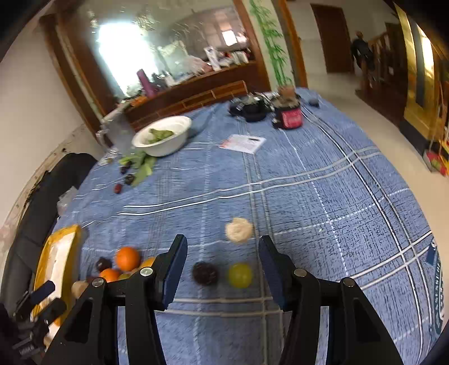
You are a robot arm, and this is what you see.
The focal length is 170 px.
1. how far and which way, in camera directions (left/right, up/down, forward/back), is the pale round slice at (x=239, y=230) from the dark plum at (x=205, y=273)?
right: 3.6 centimeters, up: 3.9 centimeters, forward: 2.8 centimeters
2. Is the pale round slice too broad to fit between fingers with a 6 centimeters opening?
no
